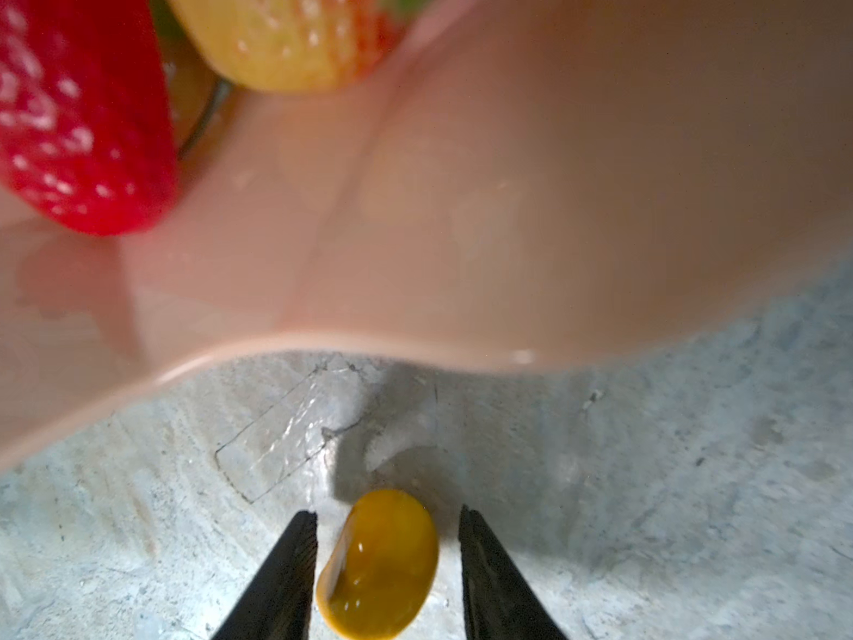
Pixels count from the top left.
lateral gap to the strawberry near (34, 80) - 1.5 inches left.
vertical aim offset for the strawberry near (34, 80), gripper frame - 3.6 inches up.
